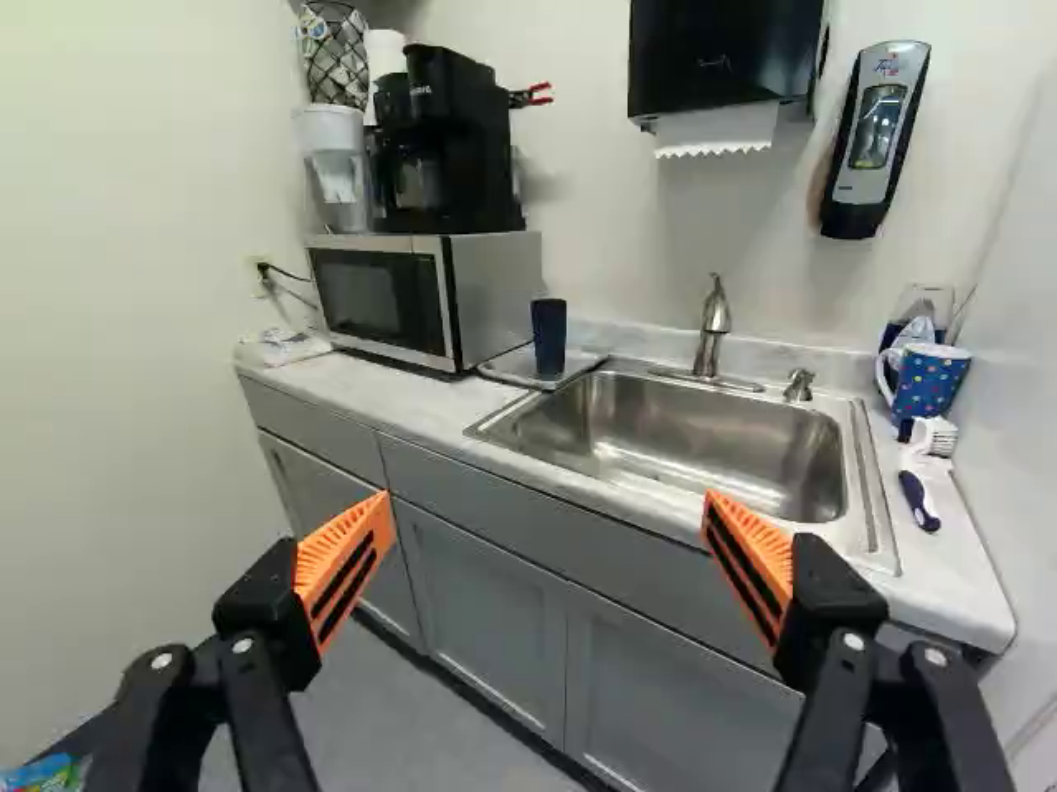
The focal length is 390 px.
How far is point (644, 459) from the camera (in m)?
0.99
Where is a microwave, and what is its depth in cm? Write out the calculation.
Location: (438, 304)
Opposite edges: (424, 236), (427, 367)
Size in pixels = sqrt((427 - 424)^2 + (367 - 236)^2) = 131 px
True size: about 29.0 cm
Depth = focal length * true size / size in pixels = 390 * 29.0 / 131 = 86.3 cm
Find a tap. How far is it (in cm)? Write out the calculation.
Location: (717, 309)
Opposite edges: (706, 376), (722, 285)
Size in pixels = sqrt((722 - 706)^2 + (376 - 285)^2) = 92 px
True size: about 20.1 cm
Depth = focal length * true size / size in pixels = 390 * 20.1 / 92 = 85.2 cm
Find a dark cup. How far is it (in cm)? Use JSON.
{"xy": [549, 312], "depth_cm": 91.3}
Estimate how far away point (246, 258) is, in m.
1.04
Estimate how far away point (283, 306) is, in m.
1.15
